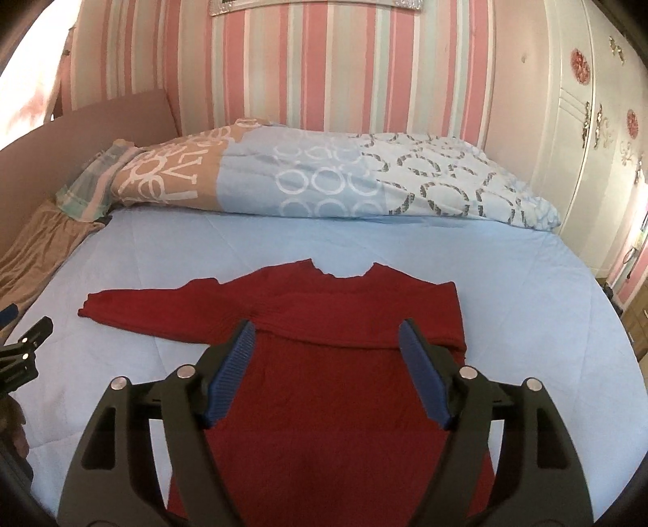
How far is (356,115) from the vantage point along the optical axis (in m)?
1.36

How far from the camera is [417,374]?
0.09m

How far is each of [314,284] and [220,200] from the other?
1.400 feet

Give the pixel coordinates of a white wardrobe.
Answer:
(587, 162)

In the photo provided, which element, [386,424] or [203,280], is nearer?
[386,424]

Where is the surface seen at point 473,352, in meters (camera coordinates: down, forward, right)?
(0.159, 0.352, 0.255)

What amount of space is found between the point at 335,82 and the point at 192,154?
3.341 feet

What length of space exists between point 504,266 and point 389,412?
1.649ft

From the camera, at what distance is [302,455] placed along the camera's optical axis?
22.5cm

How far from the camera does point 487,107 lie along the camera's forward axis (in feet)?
3.79

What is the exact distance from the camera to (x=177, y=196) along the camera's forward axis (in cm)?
69.6

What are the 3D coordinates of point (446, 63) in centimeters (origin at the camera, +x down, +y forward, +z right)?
(-121.3, 105.0, 76.0)

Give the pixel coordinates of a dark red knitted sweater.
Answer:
[324,389]

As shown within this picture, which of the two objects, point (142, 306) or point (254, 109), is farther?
point (254, 109)

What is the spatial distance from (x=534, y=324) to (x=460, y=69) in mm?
1546

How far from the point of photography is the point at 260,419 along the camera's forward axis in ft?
0.86

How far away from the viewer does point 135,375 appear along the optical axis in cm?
28.9

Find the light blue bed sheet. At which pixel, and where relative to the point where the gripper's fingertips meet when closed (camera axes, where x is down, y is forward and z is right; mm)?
[526, 316], offset (87, 271, 438)

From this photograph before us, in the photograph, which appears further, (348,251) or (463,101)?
(463,101)

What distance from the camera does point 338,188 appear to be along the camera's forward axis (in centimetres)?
66.5
